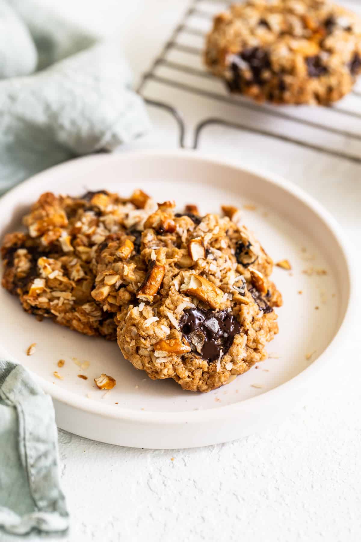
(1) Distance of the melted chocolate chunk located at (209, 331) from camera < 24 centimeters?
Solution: nope
